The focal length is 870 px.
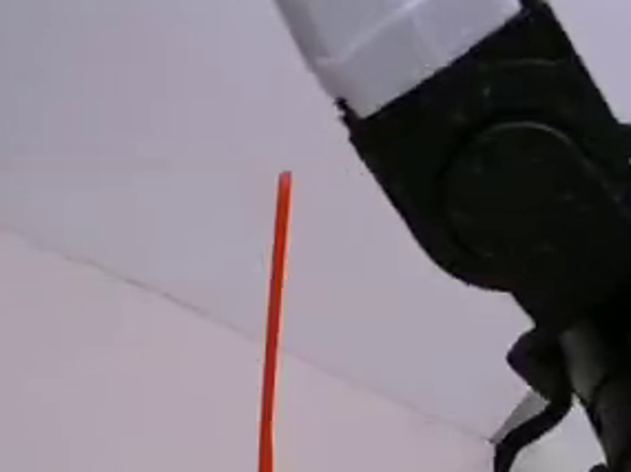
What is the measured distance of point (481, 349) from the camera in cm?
90.7

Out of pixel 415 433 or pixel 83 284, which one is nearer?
pixel 83 284

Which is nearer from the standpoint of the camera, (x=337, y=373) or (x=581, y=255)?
(x=581, y=255)

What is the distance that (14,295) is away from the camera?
28.60 inches

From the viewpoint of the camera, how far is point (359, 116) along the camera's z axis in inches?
8.90

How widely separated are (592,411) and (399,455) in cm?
60.5

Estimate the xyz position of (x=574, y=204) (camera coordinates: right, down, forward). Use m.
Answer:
(0.064, -0.007, 0.223)

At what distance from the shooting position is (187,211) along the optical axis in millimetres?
829

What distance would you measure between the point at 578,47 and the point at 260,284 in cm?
35.7

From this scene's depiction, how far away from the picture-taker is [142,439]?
64.7 centimetres

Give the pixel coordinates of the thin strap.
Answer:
(269,419)

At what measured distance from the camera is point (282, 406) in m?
0.794

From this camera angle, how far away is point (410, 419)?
900 mm

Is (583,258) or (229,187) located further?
(229,187)

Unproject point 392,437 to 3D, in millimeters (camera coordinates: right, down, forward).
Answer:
(77, 199, 847)

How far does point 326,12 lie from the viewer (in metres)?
0.223

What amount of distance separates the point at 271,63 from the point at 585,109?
588mm

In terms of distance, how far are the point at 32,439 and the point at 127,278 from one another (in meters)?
0.284
